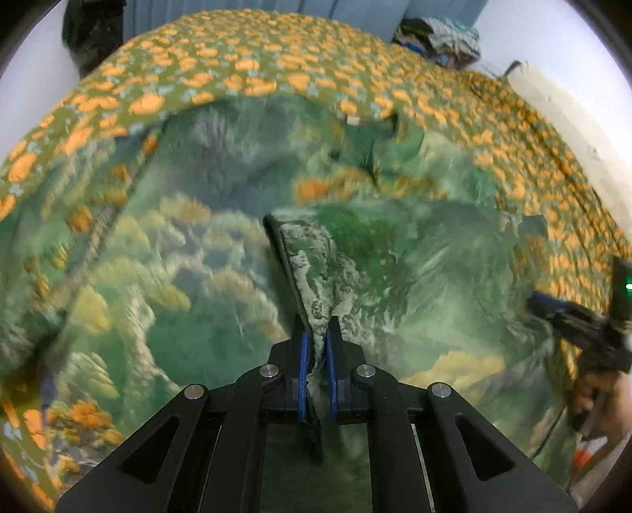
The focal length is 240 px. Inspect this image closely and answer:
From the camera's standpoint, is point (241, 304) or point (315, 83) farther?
point (315, 83)

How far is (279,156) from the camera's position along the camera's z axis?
177 mm

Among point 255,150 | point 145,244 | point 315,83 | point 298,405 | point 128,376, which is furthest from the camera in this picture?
point 315,83

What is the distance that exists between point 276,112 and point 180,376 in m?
0.22

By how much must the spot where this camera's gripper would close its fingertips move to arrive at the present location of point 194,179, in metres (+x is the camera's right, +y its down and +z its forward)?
(-0.079, -0.089, 0.013)

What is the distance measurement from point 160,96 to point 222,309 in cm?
30.9

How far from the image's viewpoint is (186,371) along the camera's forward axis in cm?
10.0

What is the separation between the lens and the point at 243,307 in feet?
0.40

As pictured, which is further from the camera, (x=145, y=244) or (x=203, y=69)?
(x=203, y=69)

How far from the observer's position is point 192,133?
15.4 centimetres

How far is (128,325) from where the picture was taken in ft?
0.32

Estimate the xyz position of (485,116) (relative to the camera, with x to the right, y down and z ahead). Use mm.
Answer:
(677, -569, 649)

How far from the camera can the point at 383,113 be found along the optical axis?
322 millimetres

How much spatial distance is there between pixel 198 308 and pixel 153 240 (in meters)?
0.05

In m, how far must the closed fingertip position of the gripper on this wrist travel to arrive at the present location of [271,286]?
0.03

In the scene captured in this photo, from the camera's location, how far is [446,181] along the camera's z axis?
0.22 m

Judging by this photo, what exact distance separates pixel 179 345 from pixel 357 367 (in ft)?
0.28

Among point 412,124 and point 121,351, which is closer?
point 121,351

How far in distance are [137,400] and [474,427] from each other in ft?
0.46

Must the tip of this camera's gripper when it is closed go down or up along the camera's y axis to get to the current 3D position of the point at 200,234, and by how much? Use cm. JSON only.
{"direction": "up", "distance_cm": 5.0}

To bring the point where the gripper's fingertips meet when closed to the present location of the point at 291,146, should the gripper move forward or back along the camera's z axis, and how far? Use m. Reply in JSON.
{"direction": "forward", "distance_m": 0.053}

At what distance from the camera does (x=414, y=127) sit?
0.25 meters

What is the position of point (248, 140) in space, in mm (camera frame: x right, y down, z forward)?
(-51, -96, 172)

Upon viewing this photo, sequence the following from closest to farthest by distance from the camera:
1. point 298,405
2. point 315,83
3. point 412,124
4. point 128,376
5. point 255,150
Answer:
point 298,405, point 128,376, point 255,150, point 412,124, point 315,83

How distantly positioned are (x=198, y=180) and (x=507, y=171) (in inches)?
25.58

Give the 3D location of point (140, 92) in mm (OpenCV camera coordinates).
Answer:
(-255, -250, 225)

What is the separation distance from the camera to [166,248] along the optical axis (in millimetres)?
121
